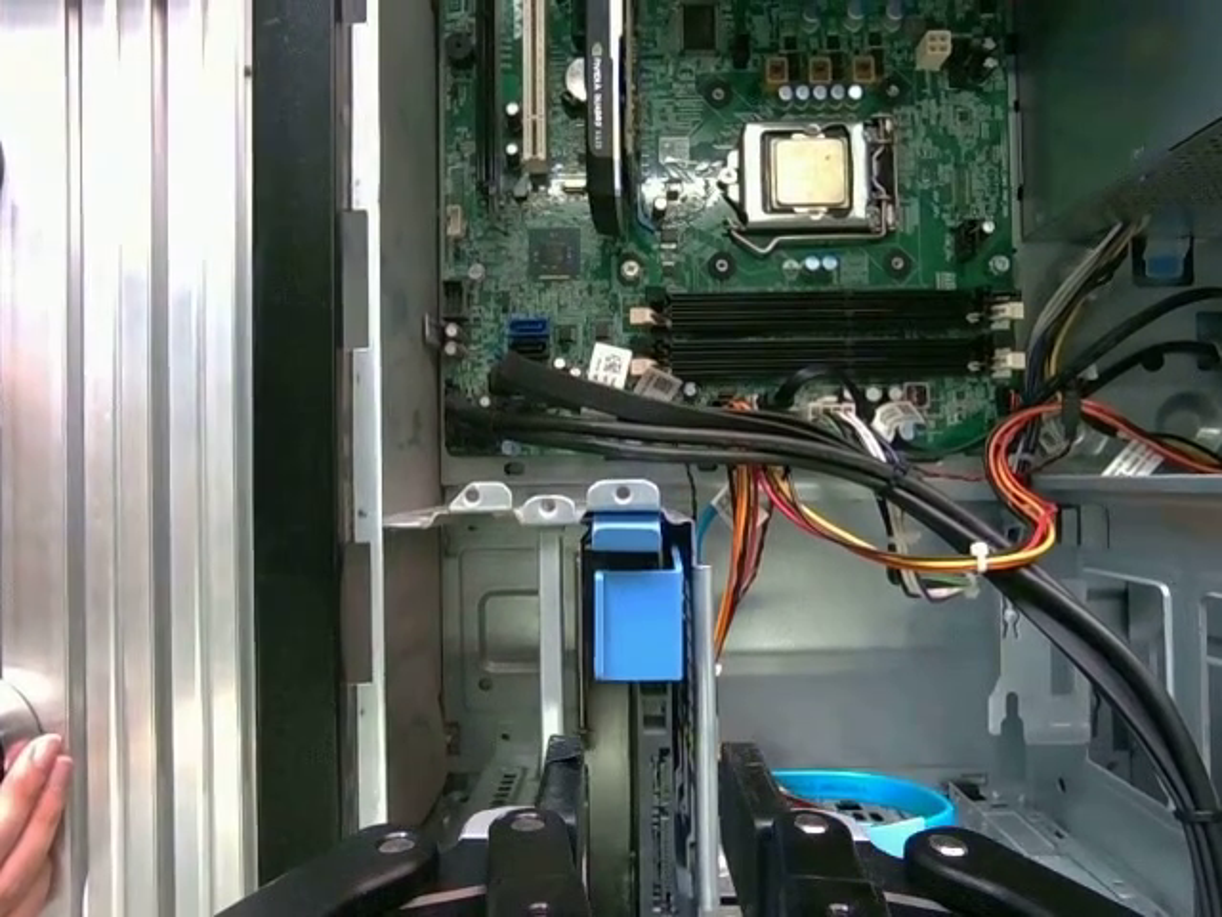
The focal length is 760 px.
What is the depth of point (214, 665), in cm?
33.9
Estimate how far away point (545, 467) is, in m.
0.330
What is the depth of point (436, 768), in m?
0.307
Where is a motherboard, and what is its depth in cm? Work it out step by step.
Location: (711, 199)
Edge pixels: (443, 224), (1011, 224)
Size in pixels = 1011 − 443 = 568 px
Real size ≈ 24.4 cm
Distance = focal length × real size / size in pixels = 760 × 24.4 / 568 = 32.6 cm
